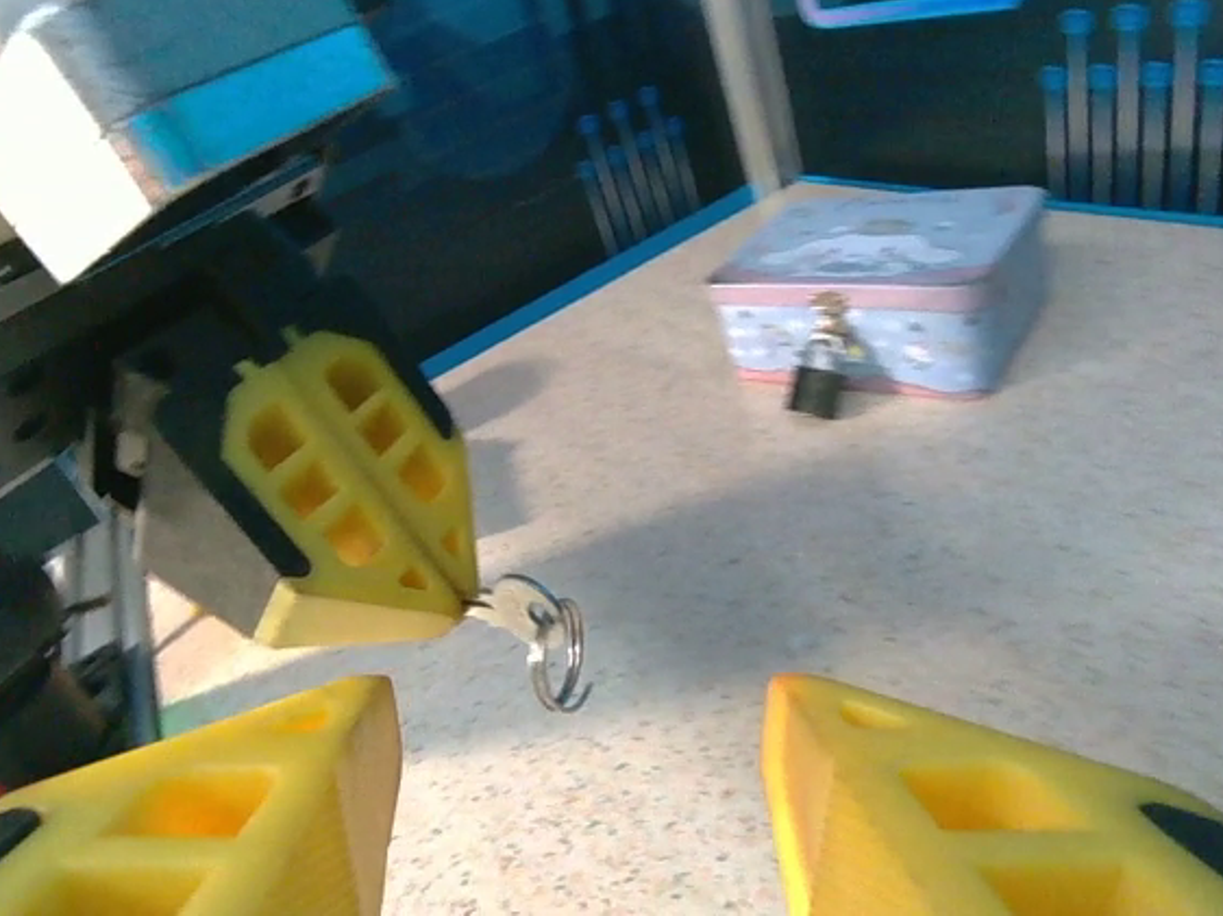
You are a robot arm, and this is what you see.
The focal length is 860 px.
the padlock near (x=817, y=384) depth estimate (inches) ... 20
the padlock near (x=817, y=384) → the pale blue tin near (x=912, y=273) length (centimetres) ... 8
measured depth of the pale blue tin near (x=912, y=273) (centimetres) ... 47
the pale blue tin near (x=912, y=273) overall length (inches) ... 8
